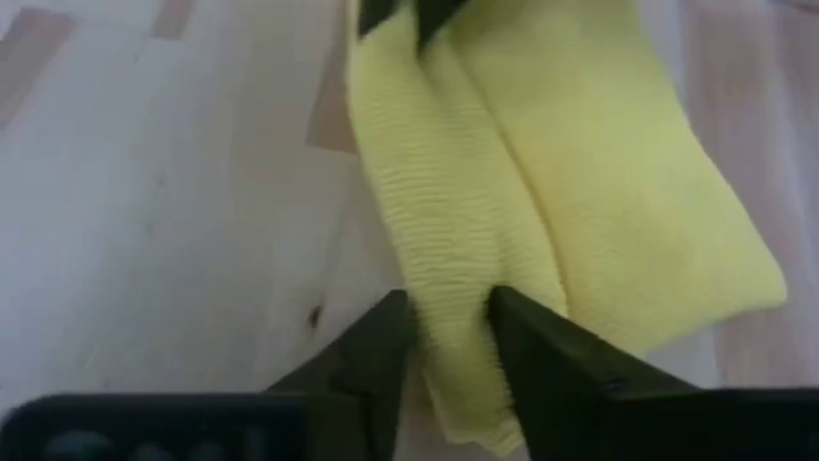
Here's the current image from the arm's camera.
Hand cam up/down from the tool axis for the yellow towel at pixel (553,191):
Up
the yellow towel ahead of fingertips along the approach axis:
14 millimeters
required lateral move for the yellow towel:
Right
